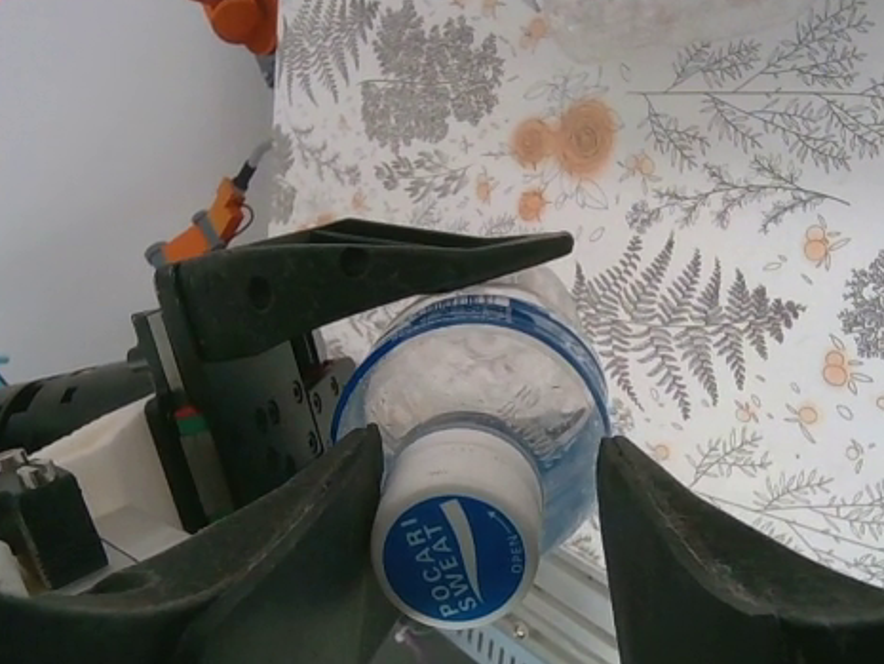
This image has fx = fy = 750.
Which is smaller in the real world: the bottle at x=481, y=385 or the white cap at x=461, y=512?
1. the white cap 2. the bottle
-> 1
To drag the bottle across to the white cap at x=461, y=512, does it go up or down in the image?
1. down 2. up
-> 1
